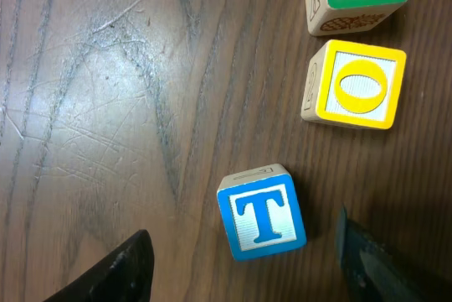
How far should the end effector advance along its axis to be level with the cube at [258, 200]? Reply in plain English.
In the pointing direction, the distance still to close between the jaws and the cube at [258, 200] is 0.6 in.
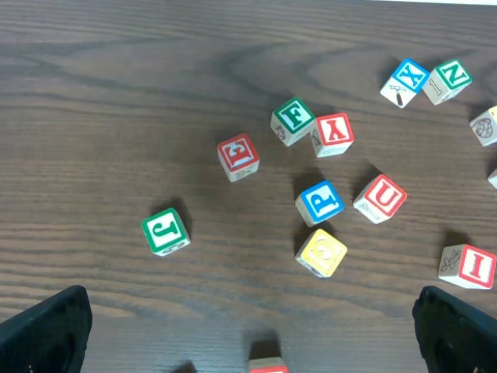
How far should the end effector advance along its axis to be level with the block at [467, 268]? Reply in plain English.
In the pointing direction, the distance still to close between the jaws and the block at [467, 268] is 6.1 in.
